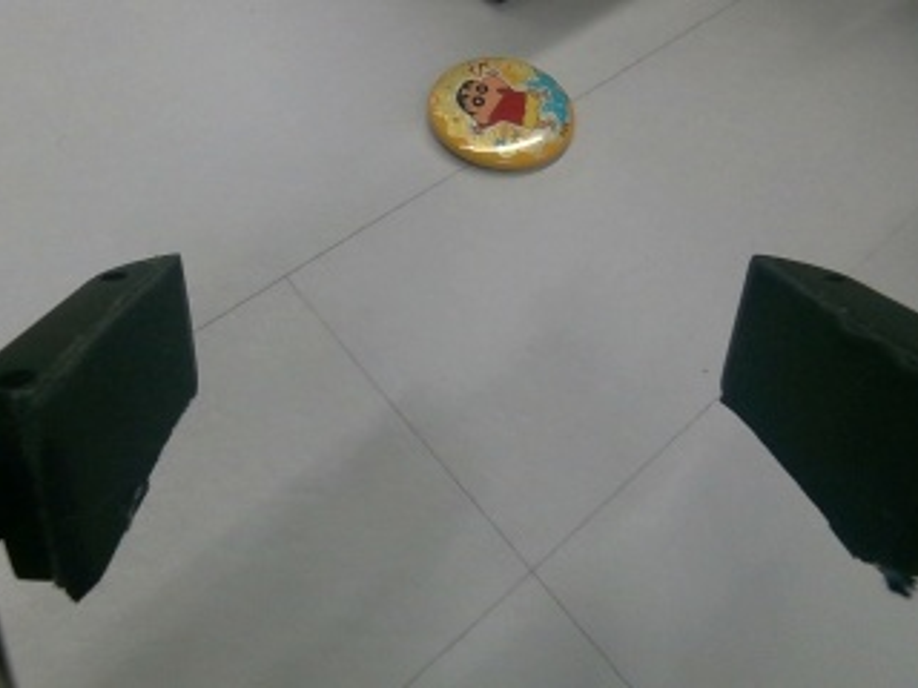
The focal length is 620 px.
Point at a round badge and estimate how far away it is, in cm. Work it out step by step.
Pixel: (500, 104)
Opposite edges: (428, 113), (572, 113)
Size in the image = 572 - 428 = 144 px
Physical size ≈ 4.2 cm
Depth = focal length × physical size / size in the image = 620 × 4.2 / 144 = 18.1 cm
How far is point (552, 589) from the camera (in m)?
0.12
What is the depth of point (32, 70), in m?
0.19
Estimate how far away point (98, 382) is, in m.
0.07
